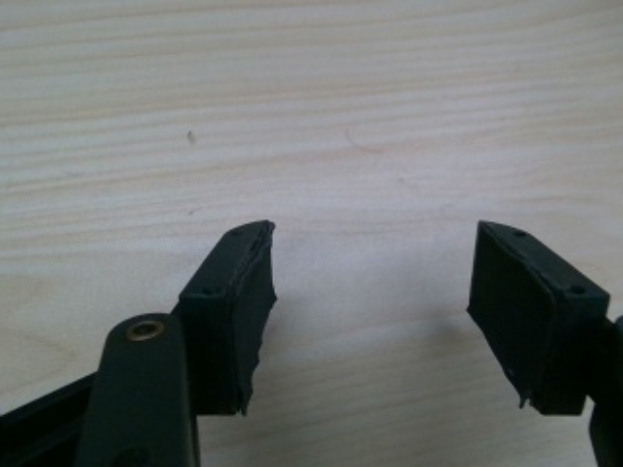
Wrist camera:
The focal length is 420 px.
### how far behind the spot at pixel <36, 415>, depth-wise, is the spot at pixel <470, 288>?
49 mm

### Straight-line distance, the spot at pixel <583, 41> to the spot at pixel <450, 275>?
122 mm

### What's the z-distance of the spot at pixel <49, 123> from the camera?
142 mm

